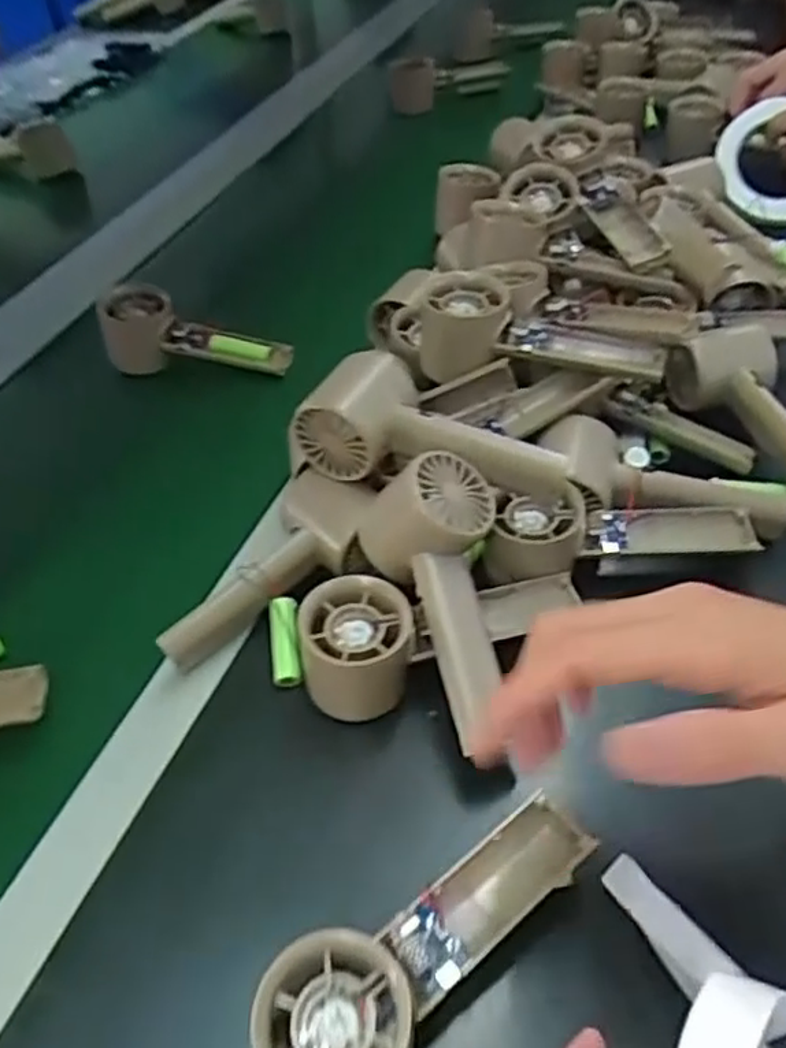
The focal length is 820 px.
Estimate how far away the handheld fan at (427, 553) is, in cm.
43.0
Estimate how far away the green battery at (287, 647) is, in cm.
46.1
